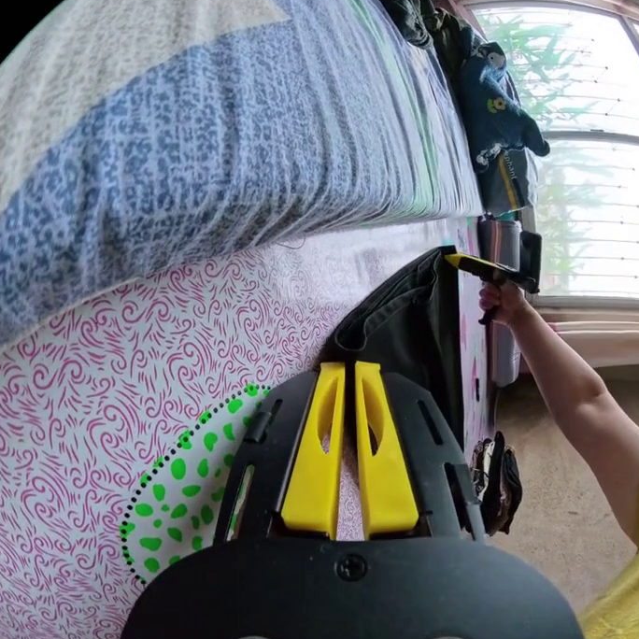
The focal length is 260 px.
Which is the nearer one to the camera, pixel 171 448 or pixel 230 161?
pixel 230 161

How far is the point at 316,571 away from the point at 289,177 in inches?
4.46

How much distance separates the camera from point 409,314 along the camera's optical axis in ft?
1.093

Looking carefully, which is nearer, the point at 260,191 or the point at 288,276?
the point at 260,191

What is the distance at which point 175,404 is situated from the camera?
0.107 metres

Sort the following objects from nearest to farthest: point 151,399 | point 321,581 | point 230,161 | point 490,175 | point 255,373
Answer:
1. point 321,581
2. point 230,161
3. point 151,399
4. point 255,373
5. point 490,175

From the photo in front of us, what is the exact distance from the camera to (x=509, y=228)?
43.59 inches

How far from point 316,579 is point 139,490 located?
9.4 centimetres

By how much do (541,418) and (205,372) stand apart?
2137mm

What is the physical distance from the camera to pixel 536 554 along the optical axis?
640 mm

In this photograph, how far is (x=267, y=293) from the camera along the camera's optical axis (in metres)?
0.156

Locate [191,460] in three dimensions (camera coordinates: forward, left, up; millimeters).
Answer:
(107, 64, -63)

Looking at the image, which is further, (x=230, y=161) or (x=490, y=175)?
(x=490, y=175)

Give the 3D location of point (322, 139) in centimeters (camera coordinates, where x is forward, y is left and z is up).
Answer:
(9.9, 0.1, 7.6)

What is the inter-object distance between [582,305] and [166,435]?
2.501m

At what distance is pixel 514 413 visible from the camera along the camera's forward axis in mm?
1510

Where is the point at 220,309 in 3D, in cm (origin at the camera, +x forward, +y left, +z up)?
(13.1, 5.0, 0.6)

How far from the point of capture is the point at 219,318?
0.428 ft

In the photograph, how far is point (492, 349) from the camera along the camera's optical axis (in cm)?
133.9

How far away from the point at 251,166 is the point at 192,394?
97mm

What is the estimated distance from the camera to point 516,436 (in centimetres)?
133.2

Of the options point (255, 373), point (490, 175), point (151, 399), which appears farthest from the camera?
point (490, 175)

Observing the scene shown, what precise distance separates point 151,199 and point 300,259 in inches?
5.10
